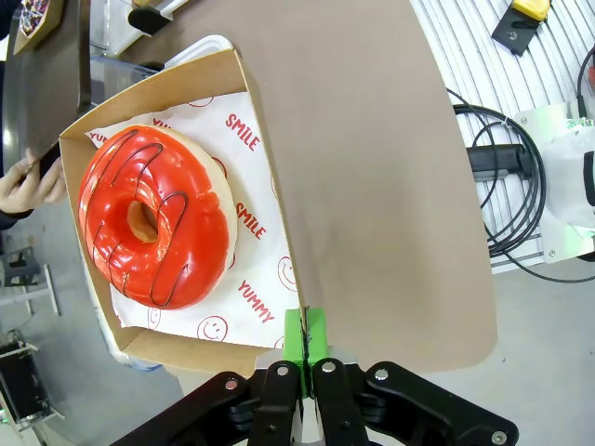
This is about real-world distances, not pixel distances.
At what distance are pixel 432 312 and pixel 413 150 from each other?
0.657ft

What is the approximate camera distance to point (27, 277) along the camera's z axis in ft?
8.847

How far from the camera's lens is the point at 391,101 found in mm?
379

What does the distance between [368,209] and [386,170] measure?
0.053 metres

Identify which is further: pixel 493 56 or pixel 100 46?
pixel 100 46

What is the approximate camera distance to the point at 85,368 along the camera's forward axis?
98.69 inches

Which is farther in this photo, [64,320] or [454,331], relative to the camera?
[64,320]

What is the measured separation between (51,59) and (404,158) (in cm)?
47.8

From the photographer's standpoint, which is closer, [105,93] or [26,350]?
[105,93]

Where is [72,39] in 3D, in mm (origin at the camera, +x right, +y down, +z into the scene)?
(-276, -231, 298)

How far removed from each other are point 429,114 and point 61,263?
9.982 feet

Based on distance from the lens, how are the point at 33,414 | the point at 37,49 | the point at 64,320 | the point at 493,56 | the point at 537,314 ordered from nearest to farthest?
the point at 37,49, the point at 493,56, the point at 537,314, the point at 64,320, the point at 33,414

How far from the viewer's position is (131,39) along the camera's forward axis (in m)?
0.518

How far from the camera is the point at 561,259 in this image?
1.340 ft

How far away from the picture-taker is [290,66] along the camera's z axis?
42.5 cm

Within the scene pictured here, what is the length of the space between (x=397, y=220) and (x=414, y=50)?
0.214 metres

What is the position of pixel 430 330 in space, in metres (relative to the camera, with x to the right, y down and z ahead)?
(0.169, 0.129, 0.387)

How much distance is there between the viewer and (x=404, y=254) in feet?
1.291

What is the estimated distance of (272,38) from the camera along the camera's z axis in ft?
1.412

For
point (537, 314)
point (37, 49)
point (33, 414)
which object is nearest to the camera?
point (37, 49)

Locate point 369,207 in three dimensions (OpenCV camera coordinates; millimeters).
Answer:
(89, -25, 406)

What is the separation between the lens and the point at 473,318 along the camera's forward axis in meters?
0.365

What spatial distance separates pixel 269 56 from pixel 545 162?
431 mm
